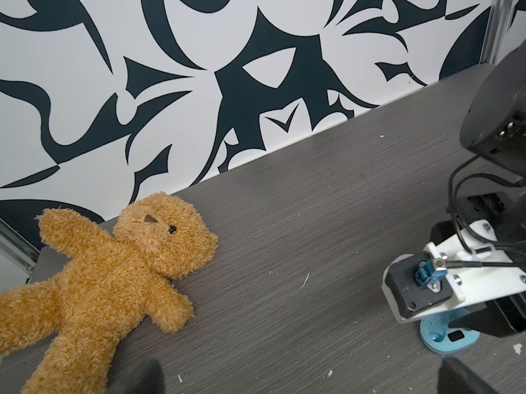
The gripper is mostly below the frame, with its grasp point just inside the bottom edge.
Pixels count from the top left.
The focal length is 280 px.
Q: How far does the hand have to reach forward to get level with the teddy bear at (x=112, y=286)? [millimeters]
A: 224 millimeters
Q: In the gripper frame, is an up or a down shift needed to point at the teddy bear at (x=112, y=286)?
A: Down
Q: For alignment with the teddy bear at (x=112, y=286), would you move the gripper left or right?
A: Left
